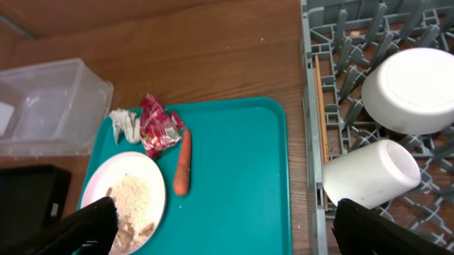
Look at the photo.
With columns numbered from the left edge, is the column shift that would bring the white cup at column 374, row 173 to the centre positive or negative? Negative.
If the white cup were in the middle of the frame, which direction, left or right, would the camera turn to put the crinkled red wrapper there instead? Left.
Someone ordered these by distance from the lens, farthest first: the crinkled red wrapper, then the white cup. Is that correct or wrong? Correct.
